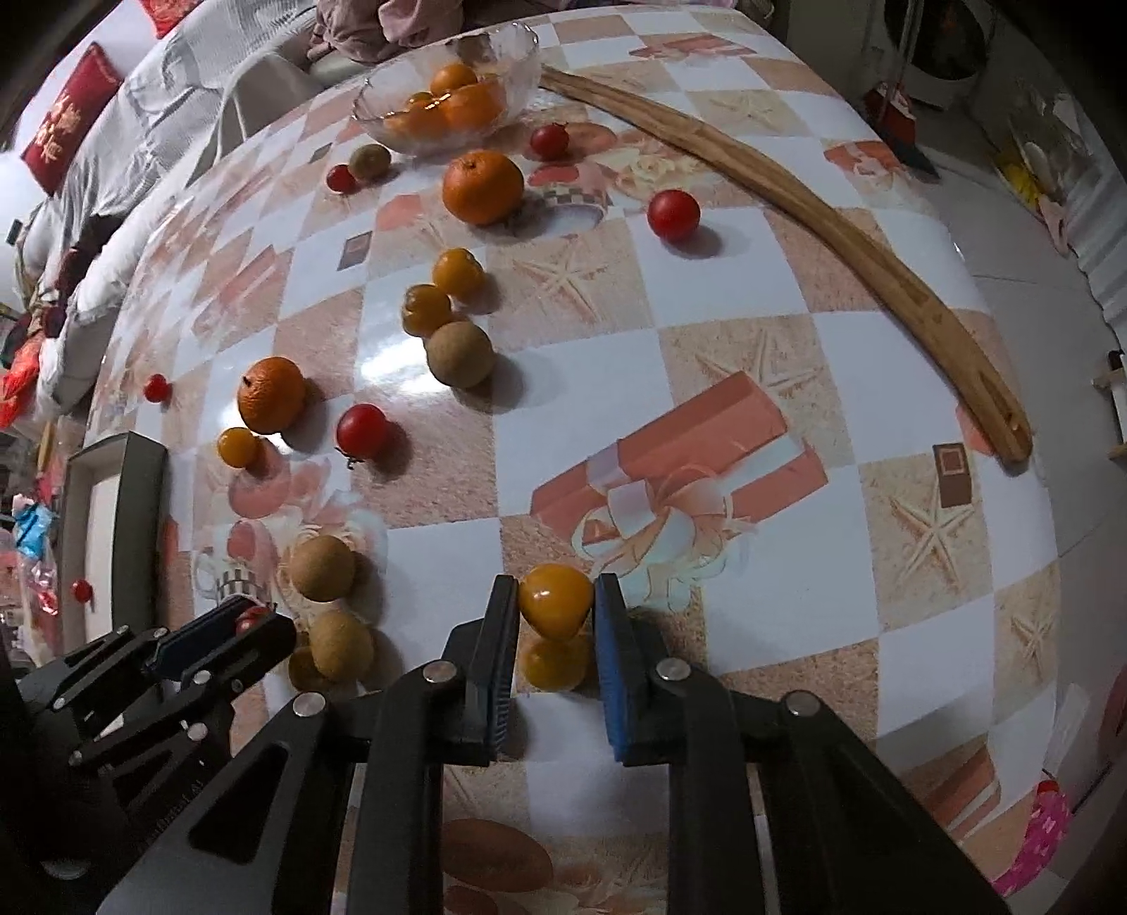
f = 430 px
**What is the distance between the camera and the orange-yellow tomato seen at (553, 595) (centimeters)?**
Estimated at 11.1 centimeters.

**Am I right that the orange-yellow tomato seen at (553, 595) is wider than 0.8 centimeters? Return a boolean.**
True

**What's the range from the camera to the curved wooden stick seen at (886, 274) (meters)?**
Roughly 0.126 meters from the viewpoint.

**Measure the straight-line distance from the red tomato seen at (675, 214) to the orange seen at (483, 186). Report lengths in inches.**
Just about 3.3 inches.

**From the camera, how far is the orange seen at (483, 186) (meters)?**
0.156 meters.

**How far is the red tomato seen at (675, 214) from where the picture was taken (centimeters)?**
Around 14.6 centimeters.

